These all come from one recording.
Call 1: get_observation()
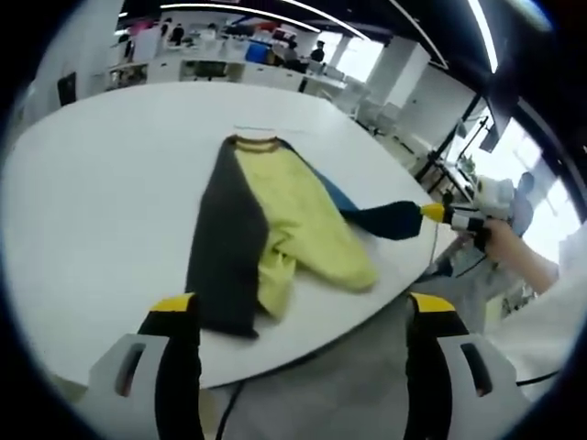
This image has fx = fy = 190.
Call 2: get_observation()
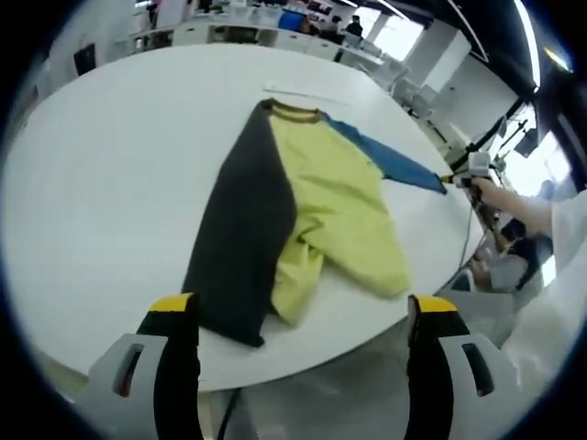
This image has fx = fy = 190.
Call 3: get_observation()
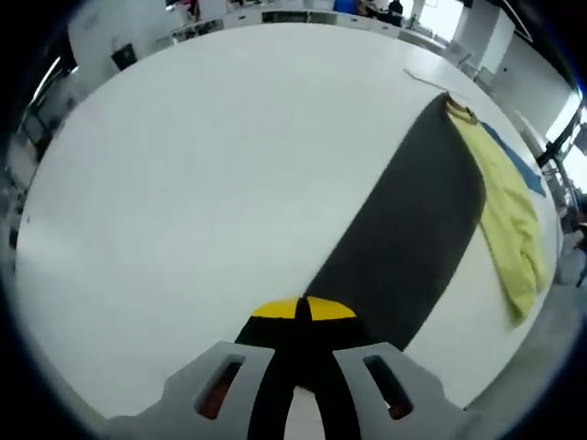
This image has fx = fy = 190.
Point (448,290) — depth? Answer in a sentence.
The camera is 12.5 cm from point (448,290).
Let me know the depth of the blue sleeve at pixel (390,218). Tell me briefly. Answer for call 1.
Maybe 35.1 cm.
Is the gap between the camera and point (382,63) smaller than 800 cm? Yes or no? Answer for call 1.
Yes
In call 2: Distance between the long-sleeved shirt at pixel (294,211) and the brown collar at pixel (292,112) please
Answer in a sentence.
The distance is about 27.4 cm.
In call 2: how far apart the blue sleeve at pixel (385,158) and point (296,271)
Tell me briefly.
37.0 cm or so.
